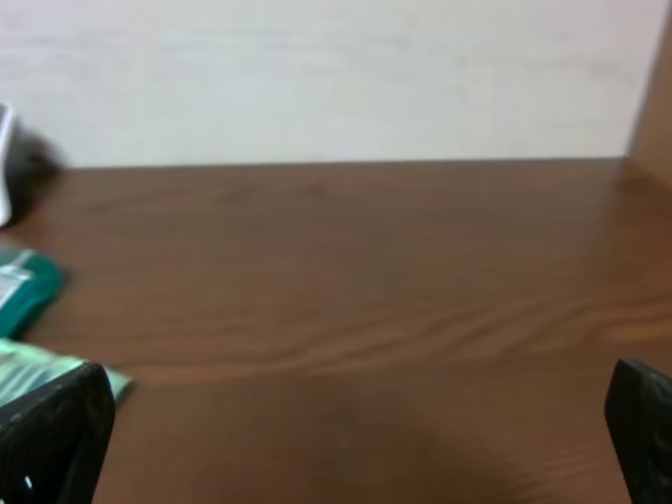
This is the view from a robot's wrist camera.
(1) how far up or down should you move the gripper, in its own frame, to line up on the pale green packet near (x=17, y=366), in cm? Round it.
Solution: The gripper should go 11 cm down.
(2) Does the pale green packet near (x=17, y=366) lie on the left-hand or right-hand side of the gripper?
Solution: Confirmed: left.
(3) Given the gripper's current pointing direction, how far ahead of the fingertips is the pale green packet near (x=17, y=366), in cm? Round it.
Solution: Approx. 14 cm.
